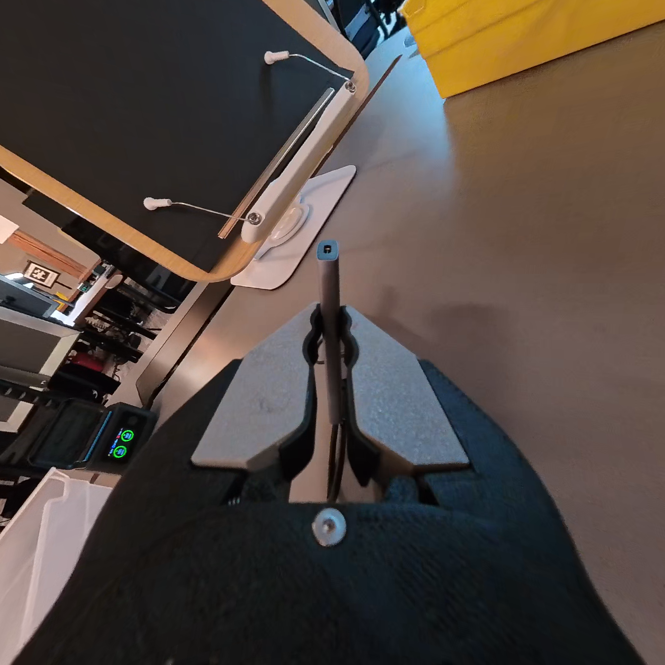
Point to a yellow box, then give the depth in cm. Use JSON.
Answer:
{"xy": [522, 46], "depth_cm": 27.1}

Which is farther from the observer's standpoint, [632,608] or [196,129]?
[196,129]

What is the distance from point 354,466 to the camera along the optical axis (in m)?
0.077

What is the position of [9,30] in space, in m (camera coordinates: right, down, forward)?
(-0.276, -0.258, 0.238)

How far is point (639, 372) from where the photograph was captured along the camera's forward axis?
0.125 m

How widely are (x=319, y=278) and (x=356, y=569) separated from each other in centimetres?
9.5

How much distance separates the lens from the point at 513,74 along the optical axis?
0.975ft

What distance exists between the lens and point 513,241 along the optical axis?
19.6 centimetres

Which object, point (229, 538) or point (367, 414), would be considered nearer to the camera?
point (229, 538)

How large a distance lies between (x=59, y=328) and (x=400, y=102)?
29.17 inches

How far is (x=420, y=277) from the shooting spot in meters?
0.229

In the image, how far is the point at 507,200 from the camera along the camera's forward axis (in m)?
0.217

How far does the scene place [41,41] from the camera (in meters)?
0.243

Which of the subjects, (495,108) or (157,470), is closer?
(157,470)

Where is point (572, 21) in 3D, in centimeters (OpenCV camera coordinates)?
(20.5, -26.6, 23.9)

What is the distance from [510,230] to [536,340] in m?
0.092

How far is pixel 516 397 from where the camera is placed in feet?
0.485

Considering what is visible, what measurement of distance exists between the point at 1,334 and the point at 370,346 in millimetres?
731

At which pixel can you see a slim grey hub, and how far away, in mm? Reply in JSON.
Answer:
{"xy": [329, 324], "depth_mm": 127}
